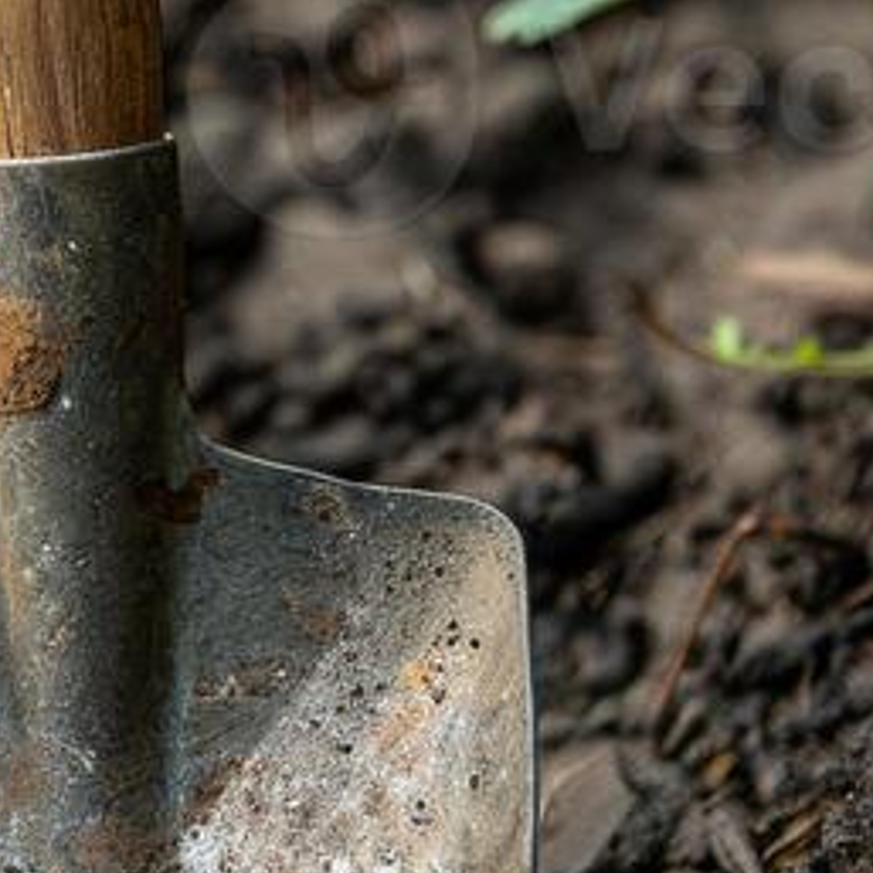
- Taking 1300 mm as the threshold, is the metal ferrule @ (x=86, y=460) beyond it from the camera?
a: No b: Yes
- a
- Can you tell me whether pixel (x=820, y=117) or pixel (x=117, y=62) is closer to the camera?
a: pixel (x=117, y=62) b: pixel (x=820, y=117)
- a
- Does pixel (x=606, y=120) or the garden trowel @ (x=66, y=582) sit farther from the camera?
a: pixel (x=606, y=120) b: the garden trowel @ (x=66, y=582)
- a
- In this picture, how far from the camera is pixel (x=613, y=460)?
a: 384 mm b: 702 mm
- b
